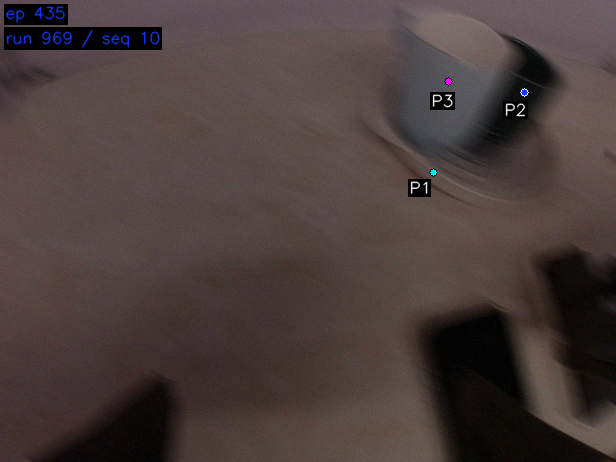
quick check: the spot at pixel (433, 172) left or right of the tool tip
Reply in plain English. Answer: With respect to the fingers, the spot at pixel (433, 172) is located on the right.
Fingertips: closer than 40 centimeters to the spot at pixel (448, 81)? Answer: yes
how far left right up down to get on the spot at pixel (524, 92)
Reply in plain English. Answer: Centering the claw on the spot at pixel (524, 92) means moving it 18.2 centimeters right and 9.2 centimeters up.
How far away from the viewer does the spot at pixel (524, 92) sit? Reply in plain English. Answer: The camera is separated from the spot at pixel (524, 92) by 23.0 centimeters.
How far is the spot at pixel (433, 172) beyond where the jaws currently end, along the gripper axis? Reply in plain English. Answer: The forward distance from the fingertips along the tool axis to the spot at pixel (433, 172) is 19.6 centimeters.
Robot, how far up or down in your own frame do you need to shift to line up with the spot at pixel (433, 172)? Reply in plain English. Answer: The up/down move of the end effector in its own frame that lines it up with the spot at pixel (433, 172) is 1.4 centimeters up.
